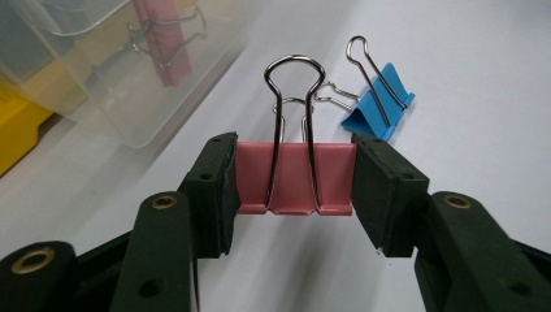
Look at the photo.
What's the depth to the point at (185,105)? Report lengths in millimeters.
It's roughly 180 mm from the lens.

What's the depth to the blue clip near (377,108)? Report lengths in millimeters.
It's roughly 153 mm from the lens.

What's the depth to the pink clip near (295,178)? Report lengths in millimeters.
It's roughly 96 mm from the lens.

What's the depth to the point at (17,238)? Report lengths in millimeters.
It's roughly 139 mm from the lens.

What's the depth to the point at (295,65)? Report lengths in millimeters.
It's roughly 195 mm from the lens.

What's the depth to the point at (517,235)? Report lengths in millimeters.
It's roughly 127 mm from the lens.

